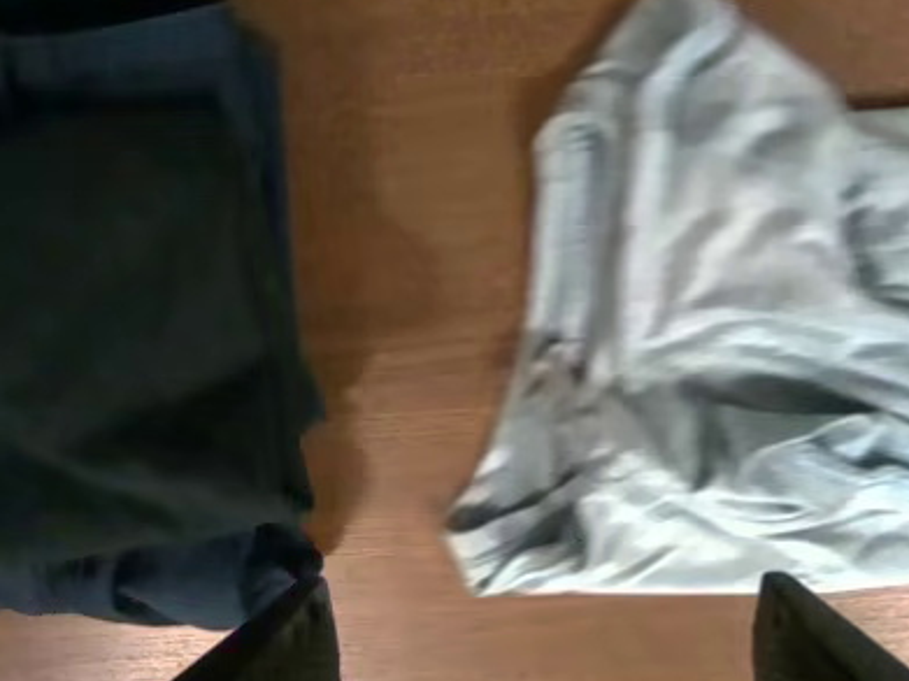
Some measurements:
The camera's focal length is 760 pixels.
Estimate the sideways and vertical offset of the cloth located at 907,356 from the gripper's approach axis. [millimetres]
Move the gripper 140 mm right and 61 mm down.

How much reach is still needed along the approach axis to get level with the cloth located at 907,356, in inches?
Still 7.6 in.

